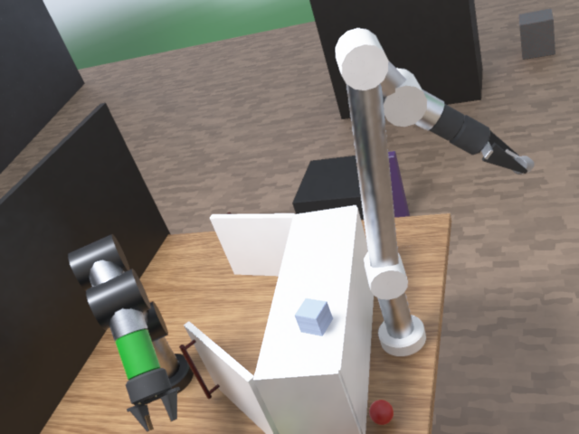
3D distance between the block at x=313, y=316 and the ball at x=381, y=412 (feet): 0.8
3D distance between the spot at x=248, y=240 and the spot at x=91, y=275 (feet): 1.7
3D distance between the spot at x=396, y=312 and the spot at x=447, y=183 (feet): 5.7
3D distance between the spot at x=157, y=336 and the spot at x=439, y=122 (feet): 2.4
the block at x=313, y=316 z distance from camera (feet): 3.7
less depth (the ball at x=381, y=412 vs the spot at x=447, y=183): ball at x=381, y=412
